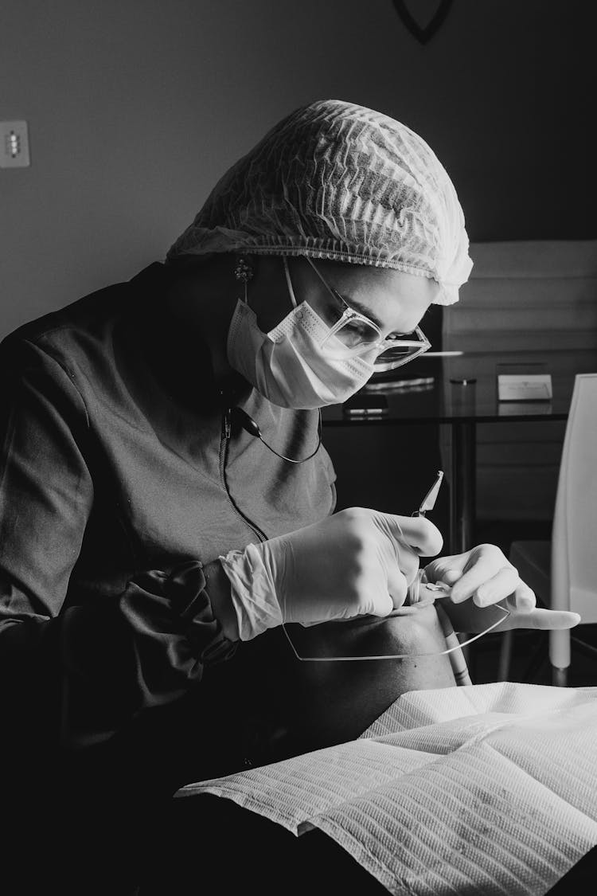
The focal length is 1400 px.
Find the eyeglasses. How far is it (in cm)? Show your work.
Pixel: (362, 332)
Endpoints: (307, 300), (411, 359)
Span in the image = √((411 - 307)² + (359 - 300)²) = 120 px
Real span ≈ 11.2 cm
Distance from the camera = focal length · real span / span in the image = 1400 · 11.2 / 120 = 130.7 cm
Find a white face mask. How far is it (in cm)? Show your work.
Pixel: (294, 358)
Endpoints: (231, 328), (358, 389)
Span in the image = √((358 - 231)² + (389 - 328)²) = 141 px
Real span ≈ 13.2 cm
Distance from the camera = focal length · real span / span in the image = 1400 · 13.2 / 141 = 131.1 cm
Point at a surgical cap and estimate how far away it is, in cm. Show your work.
Pixel: (339, 199)
Endpoints: (216, 185), (460, 209)
Span in the image = √((460 - 216)² + (209 - 185)²) = 245 px
Real span ≈ 22.1 cm
Distance from the camera = focal length · real span / span in the image = 1400 · 22.1 / 245 = 126.3 cm
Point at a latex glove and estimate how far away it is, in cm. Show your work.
Pixel: (329, 570)
Endpoints: (232, 596), (441, 537)
Span in the image = √((441 - 232)² + (596 - 537)²) = 217 px
Real span ≈ 18.5 cm
Distance from the camera = focal length · real span / span in the image = 1400 · 18.5 / 217 = 119.4 cm
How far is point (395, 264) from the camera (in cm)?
126.6
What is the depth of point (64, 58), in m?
2.932
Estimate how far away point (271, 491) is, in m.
1.421
